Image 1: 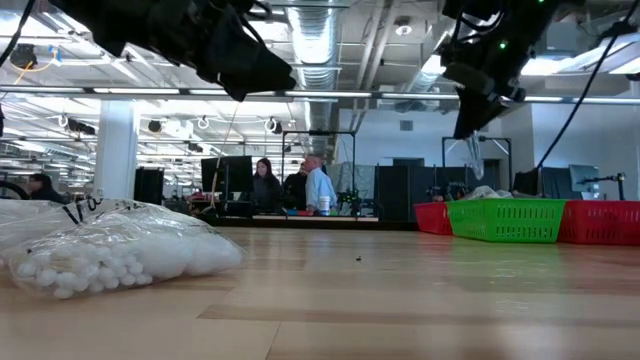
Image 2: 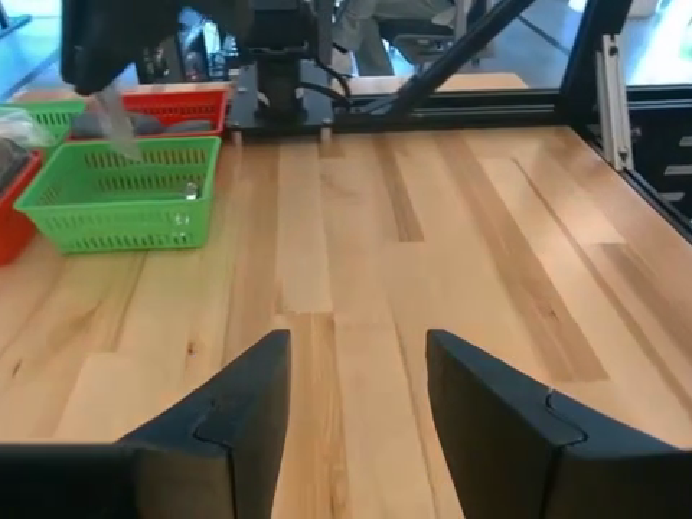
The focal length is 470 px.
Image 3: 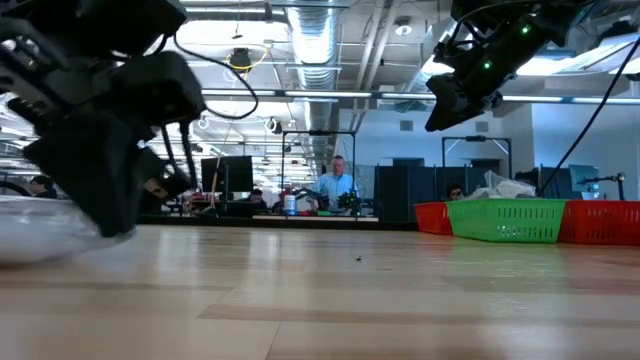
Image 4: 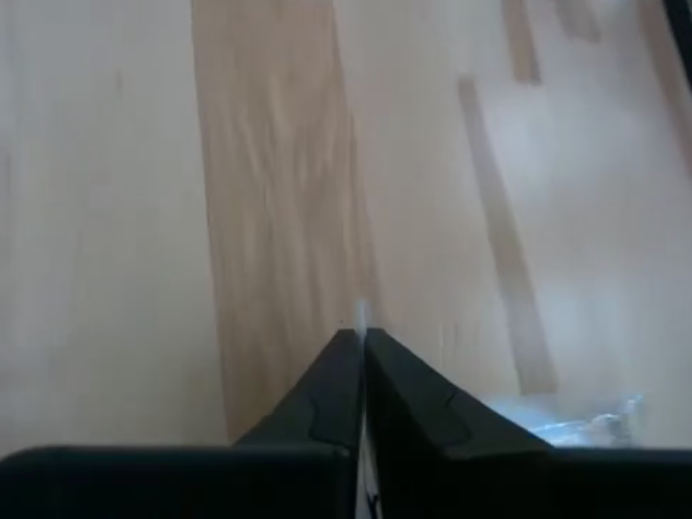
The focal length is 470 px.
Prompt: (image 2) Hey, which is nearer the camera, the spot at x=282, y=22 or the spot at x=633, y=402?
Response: the spot at x=633, y=402

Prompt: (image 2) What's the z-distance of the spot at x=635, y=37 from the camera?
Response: 3.464m

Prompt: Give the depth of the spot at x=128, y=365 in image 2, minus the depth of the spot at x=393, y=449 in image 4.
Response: 0.235m

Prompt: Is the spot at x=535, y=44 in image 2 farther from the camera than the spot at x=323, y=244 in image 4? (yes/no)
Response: yes

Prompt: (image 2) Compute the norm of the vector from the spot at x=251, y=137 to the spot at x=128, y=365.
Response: 0.332m

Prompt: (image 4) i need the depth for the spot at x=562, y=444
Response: 0.148m

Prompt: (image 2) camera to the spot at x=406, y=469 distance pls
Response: 0.262m

